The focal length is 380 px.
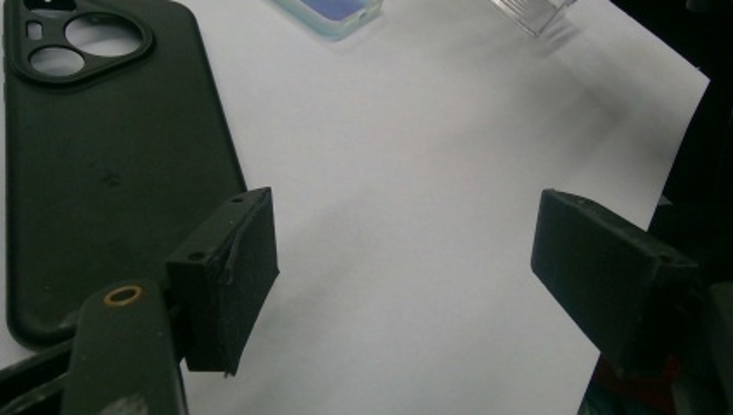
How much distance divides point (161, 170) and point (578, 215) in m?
0.14

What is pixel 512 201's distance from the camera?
222 millimetres

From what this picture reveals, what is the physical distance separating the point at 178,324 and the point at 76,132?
119mm

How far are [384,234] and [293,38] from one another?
13.7 centimetres

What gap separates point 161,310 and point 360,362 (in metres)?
0.10

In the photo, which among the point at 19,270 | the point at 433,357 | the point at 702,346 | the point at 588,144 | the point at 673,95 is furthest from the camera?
the point at 673,95

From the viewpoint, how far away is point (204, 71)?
17.9 centimetres

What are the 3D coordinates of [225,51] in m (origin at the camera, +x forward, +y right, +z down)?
(0.205, -0.076, -0.086)

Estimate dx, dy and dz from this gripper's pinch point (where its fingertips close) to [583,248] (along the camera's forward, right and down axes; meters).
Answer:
(-0.026, 0.040, 0.003)

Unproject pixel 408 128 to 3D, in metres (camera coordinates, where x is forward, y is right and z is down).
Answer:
(0.223, 0.026, -0.046)

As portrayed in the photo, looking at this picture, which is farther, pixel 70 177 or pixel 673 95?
pixel 673 95

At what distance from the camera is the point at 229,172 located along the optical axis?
15.5 centimetres

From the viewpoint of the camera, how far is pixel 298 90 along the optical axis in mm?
208

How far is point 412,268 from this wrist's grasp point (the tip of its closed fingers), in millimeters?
67

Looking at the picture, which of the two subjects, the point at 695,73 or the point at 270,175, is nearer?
the point at 270,175

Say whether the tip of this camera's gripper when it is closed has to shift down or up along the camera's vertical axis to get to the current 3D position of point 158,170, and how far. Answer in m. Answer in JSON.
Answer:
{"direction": "up", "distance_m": 0.021}

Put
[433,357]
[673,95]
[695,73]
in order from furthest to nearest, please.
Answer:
[695,73], [673,95], [433,357]

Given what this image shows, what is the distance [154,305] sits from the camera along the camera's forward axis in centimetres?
6.1

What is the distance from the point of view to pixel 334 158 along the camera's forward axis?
0.631 ft

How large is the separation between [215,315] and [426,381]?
110 mm

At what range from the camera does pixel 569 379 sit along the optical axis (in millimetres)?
173

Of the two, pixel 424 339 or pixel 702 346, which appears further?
pixel 424 339

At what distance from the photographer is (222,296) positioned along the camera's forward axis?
68 millimetres

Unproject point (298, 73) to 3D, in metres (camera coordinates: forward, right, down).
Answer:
(0.215, -0.038, -0.077)

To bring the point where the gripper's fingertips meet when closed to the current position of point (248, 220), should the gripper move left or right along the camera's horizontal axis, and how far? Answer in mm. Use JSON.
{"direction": "left", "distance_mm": 36}

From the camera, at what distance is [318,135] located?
19.6 cm

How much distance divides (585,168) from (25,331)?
30.9 cm
